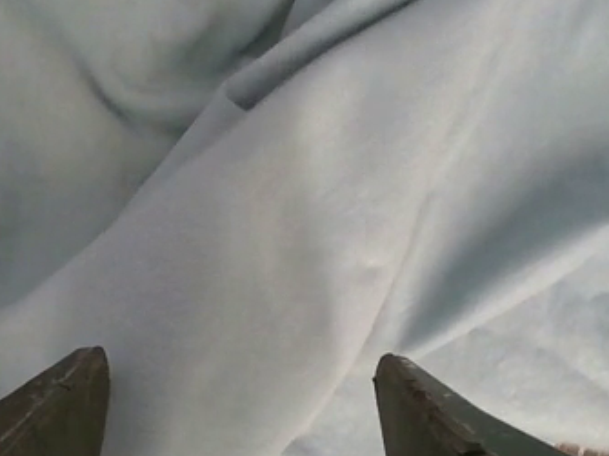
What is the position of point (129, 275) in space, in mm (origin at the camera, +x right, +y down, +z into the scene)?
(-49, 13, 197)

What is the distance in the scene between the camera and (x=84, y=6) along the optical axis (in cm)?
22.4

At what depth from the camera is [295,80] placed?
0.680 ft

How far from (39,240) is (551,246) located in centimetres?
17.4

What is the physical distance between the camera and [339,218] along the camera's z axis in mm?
205

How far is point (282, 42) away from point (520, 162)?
9.4 cm

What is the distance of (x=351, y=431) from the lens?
0.934ft

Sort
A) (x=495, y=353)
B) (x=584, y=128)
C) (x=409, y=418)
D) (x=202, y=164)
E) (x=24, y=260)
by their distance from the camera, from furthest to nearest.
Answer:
(x=495, y=353) → (x=584, y=128) → (x=24, y=260) → (x=202, y=164) → (x=409, y=418)

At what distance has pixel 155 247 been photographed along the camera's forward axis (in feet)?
0.64

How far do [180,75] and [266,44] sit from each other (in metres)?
0.03

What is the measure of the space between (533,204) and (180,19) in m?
0.14

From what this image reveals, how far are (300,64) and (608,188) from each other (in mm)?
116

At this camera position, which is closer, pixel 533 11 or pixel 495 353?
pixel 533 11

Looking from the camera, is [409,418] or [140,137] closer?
[409,418]

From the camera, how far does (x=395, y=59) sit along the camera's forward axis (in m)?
0.21

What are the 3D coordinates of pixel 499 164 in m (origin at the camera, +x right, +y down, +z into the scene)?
(0.067, -0.022, 0.253)

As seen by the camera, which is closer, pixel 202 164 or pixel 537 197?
pixel 202 164

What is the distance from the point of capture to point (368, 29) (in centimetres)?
21.6

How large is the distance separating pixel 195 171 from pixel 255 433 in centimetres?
7.7

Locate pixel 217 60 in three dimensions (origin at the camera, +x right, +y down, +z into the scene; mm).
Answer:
(-30, -56, 240)

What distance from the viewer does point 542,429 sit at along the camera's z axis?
28.6cm

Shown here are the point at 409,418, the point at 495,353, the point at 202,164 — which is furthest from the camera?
the point at 495,353

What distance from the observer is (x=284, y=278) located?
202 millimetres
